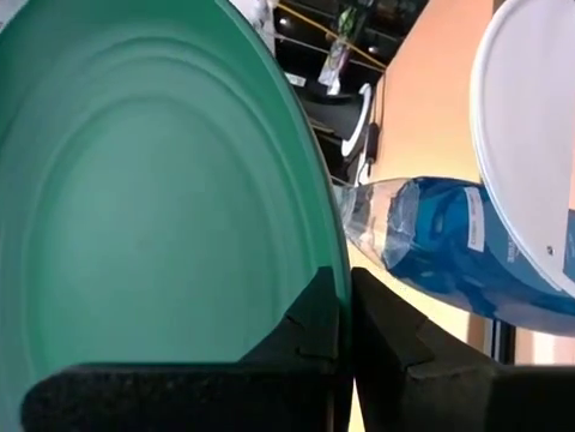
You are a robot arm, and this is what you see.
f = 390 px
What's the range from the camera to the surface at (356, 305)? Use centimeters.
8.5
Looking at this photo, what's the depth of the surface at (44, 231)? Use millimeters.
200
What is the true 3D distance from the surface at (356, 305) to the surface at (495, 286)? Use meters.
0.243
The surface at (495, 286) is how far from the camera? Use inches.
11.0
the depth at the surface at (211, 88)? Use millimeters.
145
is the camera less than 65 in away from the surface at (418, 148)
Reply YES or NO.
YES
